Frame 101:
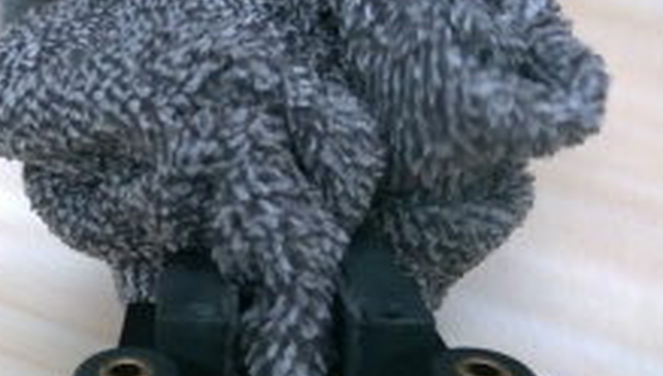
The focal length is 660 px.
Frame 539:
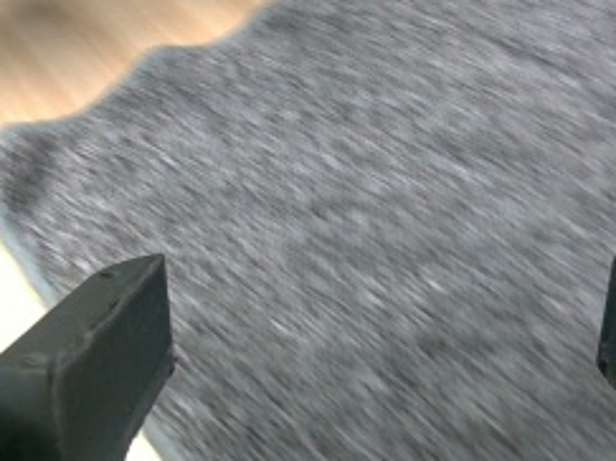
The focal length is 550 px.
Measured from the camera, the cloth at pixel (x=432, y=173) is 0.17 meters away.
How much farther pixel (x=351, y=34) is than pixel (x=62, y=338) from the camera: 0.14 meters.
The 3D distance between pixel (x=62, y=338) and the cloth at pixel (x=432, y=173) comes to 0.13 meters.
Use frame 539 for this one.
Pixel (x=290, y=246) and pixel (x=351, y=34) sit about 0.09 meters from each other.
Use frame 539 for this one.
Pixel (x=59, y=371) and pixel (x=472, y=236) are 0.12 meters apart.
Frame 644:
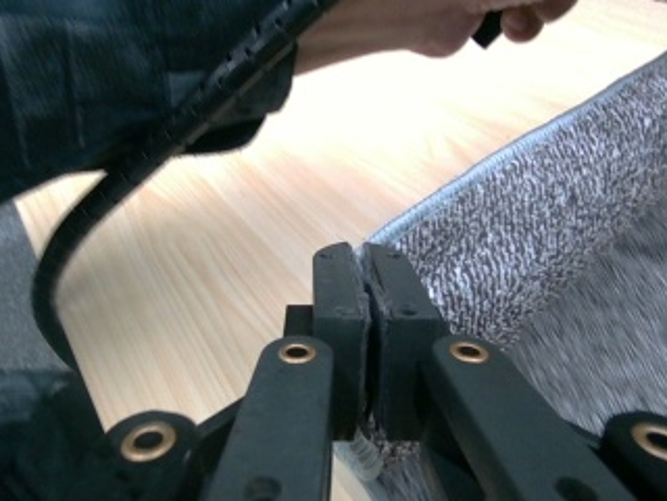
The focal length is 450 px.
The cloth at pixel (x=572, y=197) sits 0.16 meters from the camera.
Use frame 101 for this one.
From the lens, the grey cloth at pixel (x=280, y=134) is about 0.08 meters away.
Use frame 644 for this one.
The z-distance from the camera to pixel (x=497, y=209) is 0.15 meters.
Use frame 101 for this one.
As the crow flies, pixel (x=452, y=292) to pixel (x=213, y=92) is 0.09 meters.
